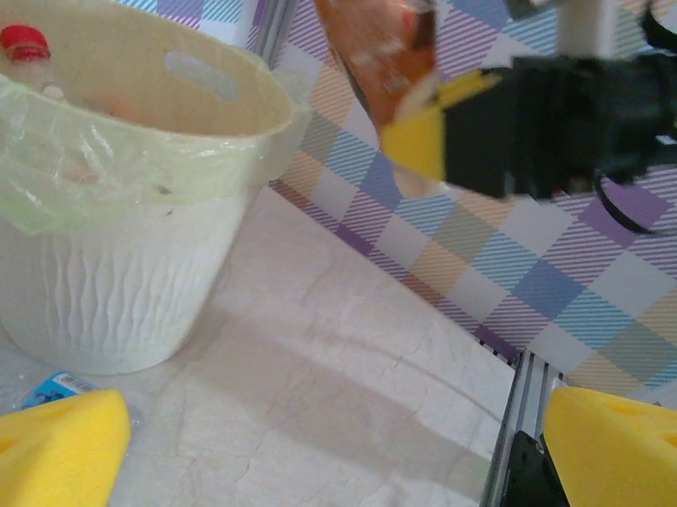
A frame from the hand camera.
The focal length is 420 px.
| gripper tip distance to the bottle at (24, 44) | 16.7 inches |
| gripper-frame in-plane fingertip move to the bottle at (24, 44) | left: 10.3 inches and up: 3.1 inches |
